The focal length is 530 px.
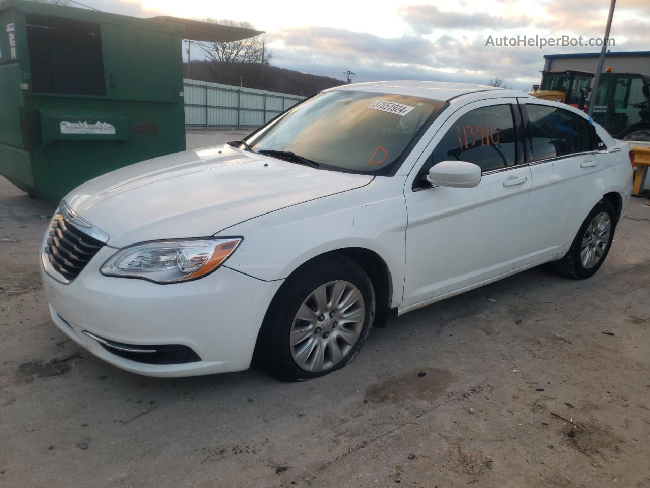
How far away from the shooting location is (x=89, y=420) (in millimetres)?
2619

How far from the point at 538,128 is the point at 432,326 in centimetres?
175

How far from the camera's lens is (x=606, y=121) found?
13.3 metres

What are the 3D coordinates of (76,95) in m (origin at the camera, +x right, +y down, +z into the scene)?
(-2.99, -1.79, 6.37)

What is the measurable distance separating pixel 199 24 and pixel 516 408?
31.0 ft

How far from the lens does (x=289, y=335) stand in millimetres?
2762

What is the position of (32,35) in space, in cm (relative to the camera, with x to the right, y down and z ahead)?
(-347, -247, 627)

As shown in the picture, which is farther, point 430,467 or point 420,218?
point 420,218

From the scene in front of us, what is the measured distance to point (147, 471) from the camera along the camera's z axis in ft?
7.54

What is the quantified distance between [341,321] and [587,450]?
1.38 meters

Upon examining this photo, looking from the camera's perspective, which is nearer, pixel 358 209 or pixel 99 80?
pixel 358 209

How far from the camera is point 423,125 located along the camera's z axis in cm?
339

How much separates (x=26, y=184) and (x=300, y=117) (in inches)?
168

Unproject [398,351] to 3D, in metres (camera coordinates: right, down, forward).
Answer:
(0.48, 0.70, 3.46)

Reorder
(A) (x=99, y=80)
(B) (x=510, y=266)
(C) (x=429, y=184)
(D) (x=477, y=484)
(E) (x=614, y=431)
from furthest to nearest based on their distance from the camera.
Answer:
(A) (x=99, y=80) > (B) (x=510, y=266) > (C) (x=429, y=184) > (E) (x=614, y=431) > (D) (x=477, y=484)

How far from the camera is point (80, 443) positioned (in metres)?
2.46

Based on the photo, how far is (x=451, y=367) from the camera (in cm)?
329

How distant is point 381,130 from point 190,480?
2.35m

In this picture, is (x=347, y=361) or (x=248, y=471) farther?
(x=347, y=361)

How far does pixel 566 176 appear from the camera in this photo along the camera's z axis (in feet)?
13.9

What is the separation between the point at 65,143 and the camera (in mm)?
6402

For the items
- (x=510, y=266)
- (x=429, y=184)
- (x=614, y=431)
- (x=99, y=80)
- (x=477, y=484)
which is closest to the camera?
(x=477, y=484)

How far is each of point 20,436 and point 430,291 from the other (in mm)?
2405
